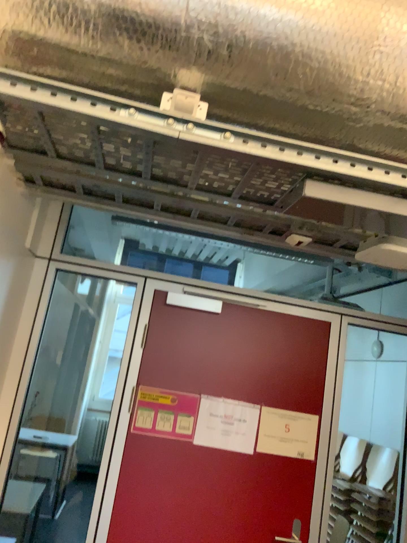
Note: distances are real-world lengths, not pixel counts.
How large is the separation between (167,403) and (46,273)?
2.78ft

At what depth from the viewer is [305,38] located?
1.15 metres

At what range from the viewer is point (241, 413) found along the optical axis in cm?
221

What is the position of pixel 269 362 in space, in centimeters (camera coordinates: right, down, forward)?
(34, 49, 229)

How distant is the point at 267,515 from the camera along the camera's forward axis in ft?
7.04

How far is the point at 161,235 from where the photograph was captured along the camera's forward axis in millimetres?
3463

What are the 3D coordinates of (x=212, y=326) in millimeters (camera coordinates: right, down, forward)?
(46, 307, 2283)

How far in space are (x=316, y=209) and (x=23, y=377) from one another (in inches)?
62.4

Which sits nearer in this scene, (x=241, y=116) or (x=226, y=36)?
(x=226, y=36)

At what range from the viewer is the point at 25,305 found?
2.04m

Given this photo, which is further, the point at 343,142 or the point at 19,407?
the point at 19,407

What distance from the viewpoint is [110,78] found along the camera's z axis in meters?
1.27

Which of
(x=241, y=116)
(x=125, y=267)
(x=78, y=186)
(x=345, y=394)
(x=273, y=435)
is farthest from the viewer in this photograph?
(x=345, y=394)

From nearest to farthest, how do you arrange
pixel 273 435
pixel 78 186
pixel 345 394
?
1. pixel 78 186
2. pixel 273 435
3. pixel 345 394

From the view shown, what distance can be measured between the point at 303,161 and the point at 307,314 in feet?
4.35

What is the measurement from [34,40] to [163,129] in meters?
0.41

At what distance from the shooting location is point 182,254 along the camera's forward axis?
3.45 m

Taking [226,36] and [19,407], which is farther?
[19,407]

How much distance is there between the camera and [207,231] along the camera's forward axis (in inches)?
74.8

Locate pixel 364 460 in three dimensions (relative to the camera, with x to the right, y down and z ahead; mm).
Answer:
(1568, 1884, 4391)

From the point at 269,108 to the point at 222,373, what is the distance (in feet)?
4.52

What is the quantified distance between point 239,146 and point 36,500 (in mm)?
2801

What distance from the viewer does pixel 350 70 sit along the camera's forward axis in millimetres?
1184
